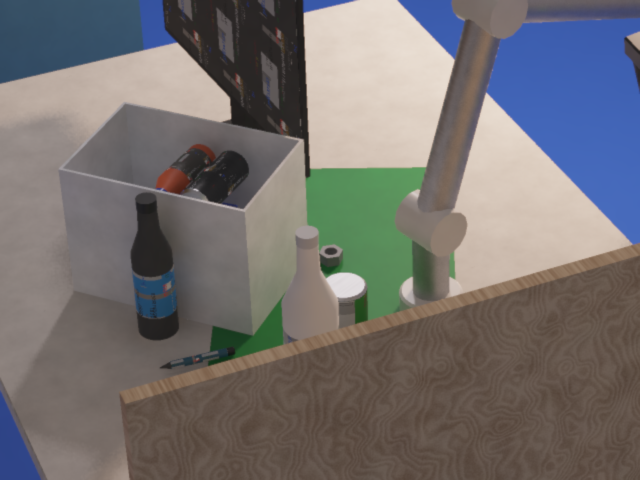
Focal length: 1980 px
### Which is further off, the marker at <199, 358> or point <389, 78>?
point <389, 78>

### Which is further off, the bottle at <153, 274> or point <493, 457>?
bottle at <153, 274>

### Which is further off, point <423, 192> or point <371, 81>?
point <371, 81>

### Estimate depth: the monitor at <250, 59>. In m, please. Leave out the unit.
3.07

